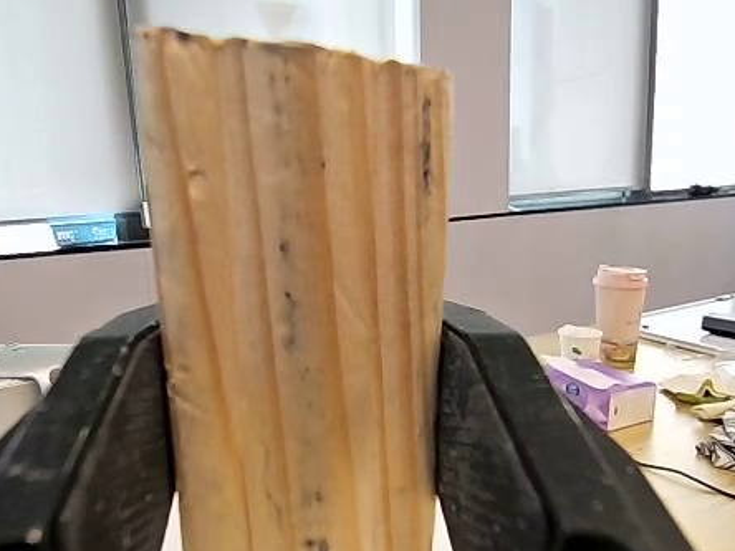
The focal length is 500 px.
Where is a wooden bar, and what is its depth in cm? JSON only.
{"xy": [297, 158], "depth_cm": 6.8}
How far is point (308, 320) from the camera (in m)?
0.072
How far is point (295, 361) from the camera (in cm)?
7.3
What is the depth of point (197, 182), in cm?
6.8
